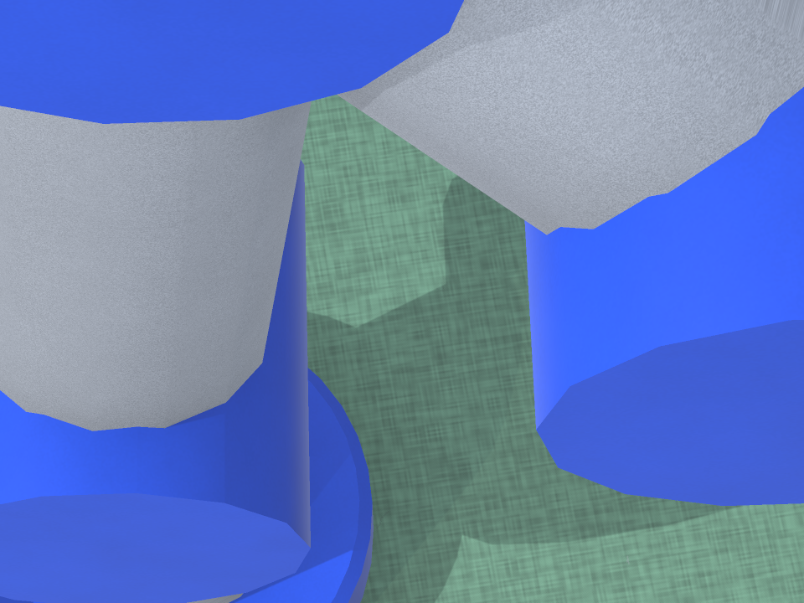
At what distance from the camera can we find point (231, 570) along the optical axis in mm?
649

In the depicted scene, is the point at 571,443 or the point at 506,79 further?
the point at 571,443

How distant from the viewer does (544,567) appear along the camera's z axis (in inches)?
31.56

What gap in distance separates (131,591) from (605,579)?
19.5 cm

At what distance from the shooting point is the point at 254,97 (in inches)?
15.73

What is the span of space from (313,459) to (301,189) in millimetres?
137

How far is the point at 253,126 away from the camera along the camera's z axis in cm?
46.3

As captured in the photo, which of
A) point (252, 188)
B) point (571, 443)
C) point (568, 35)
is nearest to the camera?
point (568, 35)

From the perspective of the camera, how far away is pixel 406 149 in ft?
2.82

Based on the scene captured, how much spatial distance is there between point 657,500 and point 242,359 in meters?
0.26

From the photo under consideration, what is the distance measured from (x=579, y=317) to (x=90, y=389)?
0.573 feet

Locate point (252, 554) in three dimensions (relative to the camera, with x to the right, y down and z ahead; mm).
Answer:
(-39, 65, 636)

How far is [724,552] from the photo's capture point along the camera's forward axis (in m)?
0.80

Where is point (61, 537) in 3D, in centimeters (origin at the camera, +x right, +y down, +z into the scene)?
(-8.6, 5.9, 61.7)

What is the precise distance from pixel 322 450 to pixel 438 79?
39.1cm

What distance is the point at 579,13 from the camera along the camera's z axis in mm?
392

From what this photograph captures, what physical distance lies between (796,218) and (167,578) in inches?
11.47

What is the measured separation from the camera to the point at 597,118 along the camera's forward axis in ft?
1.33

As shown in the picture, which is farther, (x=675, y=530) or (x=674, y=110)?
(x=675, y=530)

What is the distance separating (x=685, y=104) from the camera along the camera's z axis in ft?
1.34

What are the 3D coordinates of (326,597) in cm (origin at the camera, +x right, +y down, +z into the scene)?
(-2.4, 9.2, 76.2)

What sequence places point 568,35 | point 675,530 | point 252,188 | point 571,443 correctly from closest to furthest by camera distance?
point 568,35 → point 571,443 → point 252,188 → point 675,530
